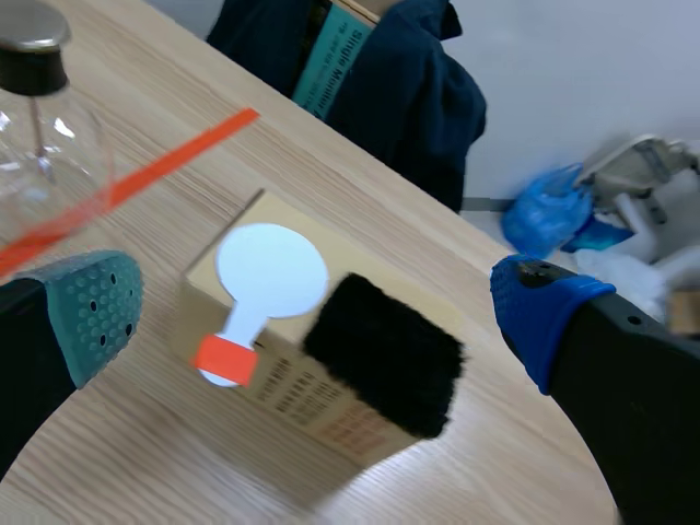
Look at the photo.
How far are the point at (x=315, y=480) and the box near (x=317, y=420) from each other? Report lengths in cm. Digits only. 4.8
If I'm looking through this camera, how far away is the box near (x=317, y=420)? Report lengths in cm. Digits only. 29.4
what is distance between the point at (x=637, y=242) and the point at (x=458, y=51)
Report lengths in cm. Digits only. 140.1
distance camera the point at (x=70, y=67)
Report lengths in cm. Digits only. 43.7
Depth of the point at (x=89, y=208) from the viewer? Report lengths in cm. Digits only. 32.7
